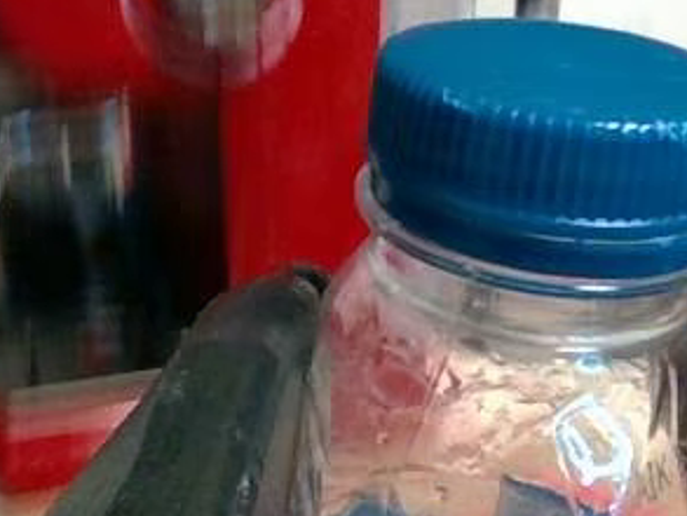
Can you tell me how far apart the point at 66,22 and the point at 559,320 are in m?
0.324

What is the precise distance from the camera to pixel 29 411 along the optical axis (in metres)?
0.417

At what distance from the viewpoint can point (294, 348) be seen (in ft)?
0.275

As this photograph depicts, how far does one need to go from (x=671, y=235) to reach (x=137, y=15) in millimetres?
330

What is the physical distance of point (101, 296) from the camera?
49.2 centimetres

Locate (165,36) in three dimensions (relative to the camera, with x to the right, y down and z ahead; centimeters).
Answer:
(-6.9, -8.6, 37.4)

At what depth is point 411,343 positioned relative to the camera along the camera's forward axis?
0.272ft

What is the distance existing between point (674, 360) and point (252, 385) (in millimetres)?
35

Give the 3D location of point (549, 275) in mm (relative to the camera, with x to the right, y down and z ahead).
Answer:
(16, 1, 72)

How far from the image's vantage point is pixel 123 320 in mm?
475

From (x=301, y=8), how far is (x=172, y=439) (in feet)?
1.126

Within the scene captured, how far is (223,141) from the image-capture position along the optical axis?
405 millimetres

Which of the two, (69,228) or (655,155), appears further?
(69,228)

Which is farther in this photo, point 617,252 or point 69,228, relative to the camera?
point 69,228

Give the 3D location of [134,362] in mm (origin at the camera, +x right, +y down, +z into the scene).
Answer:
(-94, 47, 445)

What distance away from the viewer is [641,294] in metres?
0.074

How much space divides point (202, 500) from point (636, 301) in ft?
0.119

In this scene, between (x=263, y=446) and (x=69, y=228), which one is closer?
(x=263, y=446)

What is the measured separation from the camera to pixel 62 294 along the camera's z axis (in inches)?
19.69

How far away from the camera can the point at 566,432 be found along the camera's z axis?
0.080 metres
